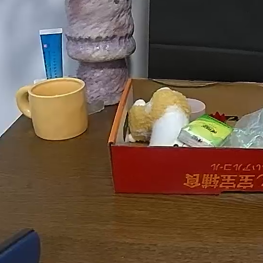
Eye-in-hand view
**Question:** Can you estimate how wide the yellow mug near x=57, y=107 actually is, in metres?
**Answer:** 0.093

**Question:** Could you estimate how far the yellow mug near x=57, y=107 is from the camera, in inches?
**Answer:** 21.2

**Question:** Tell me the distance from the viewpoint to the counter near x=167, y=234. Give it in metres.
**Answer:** 0.379

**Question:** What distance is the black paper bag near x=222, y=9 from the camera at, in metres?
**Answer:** 0.568

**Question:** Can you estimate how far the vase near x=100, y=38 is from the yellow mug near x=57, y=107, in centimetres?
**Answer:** 16.0

